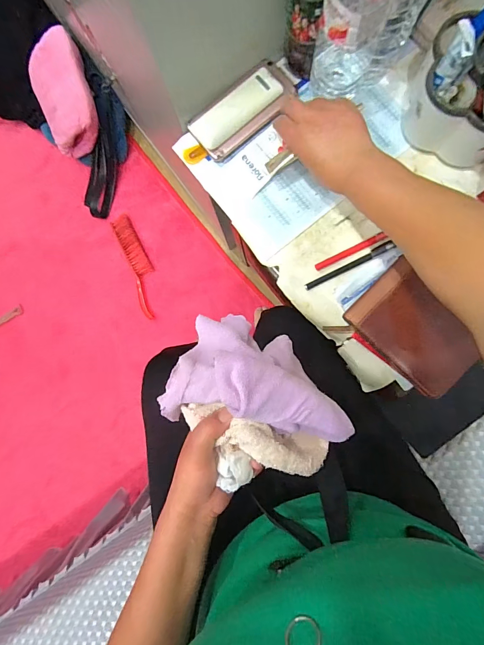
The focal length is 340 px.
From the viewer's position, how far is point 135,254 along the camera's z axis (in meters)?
1.101

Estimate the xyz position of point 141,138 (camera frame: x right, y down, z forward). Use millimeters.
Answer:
(-345, -631, 1159)

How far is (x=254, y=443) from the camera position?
30.5 centimetres

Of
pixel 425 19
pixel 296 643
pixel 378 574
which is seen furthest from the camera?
pixel 425 19

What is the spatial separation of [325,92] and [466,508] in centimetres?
64.7

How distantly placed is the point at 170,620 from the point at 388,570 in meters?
0.215

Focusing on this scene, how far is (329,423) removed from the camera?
0.318m

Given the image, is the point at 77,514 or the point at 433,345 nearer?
the point at 433,345

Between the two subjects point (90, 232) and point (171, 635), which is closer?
point (171, 635)

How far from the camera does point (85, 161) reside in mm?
1121

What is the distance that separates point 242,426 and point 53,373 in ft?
3.157

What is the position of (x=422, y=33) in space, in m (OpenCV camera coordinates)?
(0.249, -0.397, 0.466)

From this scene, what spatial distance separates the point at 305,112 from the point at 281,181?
100 mm

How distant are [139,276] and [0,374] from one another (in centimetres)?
56.7

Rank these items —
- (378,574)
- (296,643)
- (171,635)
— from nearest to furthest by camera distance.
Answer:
(296,643) → (378,574) → (171,635)

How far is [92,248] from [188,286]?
364 mm

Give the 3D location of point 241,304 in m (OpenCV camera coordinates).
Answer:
(-0.001, -0.058, 1.066)

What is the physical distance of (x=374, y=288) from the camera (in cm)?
43.1

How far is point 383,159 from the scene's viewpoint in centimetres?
35.1

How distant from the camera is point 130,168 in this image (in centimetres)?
113.8

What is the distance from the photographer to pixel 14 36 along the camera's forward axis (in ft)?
3.589

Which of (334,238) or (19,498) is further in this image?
(19,498)

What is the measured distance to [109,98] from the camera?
106.3 centimetres
